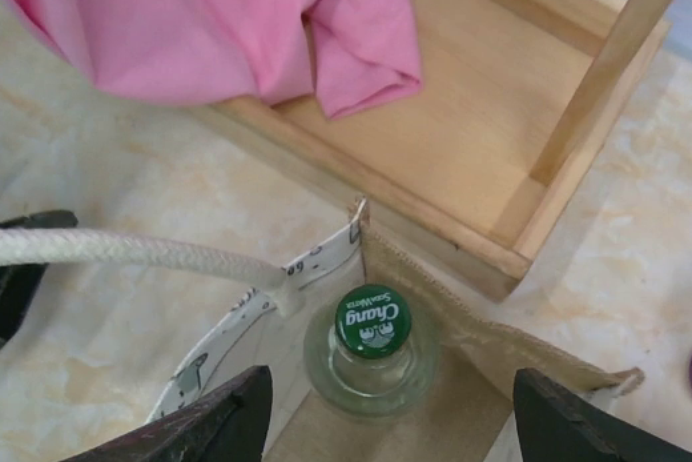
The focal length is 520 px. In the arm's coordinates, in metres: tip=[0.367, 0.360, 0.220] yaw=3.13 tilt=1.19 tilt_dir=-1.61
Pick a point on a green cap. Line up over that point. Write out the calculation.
Green cap: pixel (371, 340)
Going straight down, the gripper lands at: (384, 408)
Offset right in the picture ≈ -0.007 m
Offset up in the picture ≈ 0.018 m
Picture right, in the arm's axes = (cos(yaw), sin(yaw)) = (cos(3.13), sin(3.13)) = (-1.000, 0.012)
Picture up, in the arm's axes = (-sin(yaw), cos(yaw)) = (-0.012, -1.000)
Move = offset right × picture right + offset up × picture up = -0.007 × (-1.000, 0.012) + 0.018 × (-0.012, -1.000) = (0.007, -0.018) m
Target = tip + move = (0.367, 0.360) + (0.007, -0.018) = (0.374, 0.342) m
Length of the move = √(0.007² + (-0.018)²) = 0.019 m
Lined up to begin with (within 0.02 m)? 0.019 < 0.02, so yes
